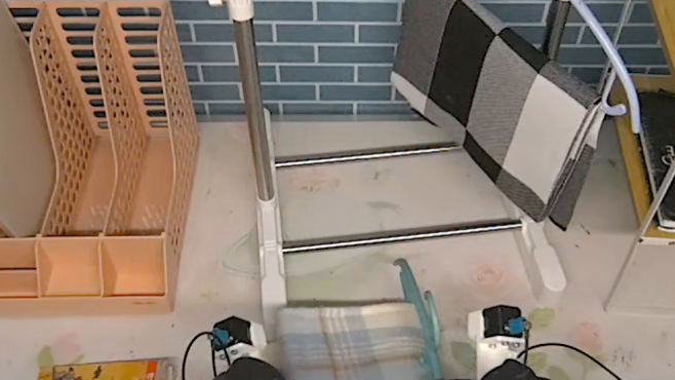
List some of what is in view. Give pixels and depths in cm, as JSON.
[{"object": "white steel clothes rack", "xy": [270, 241], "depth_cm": 103.2}, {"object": "orange plastic file organizer", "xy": [119, 158], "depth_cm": 104.2}]
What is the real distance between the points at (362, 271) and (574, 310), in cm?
29.2
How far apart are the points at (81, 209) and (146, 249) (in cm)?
18.3
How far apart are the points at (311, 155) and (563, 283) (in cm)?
42.5
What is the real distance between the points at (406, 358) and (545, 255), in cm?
26.3
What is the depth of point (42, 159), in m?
1.04
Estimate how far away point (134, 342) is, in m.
0.98
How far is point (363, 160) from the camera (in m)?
1.15
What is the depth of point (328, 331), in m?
0.91
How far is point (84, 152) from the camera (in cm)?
114.1
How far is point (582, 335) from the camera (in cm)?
99.7
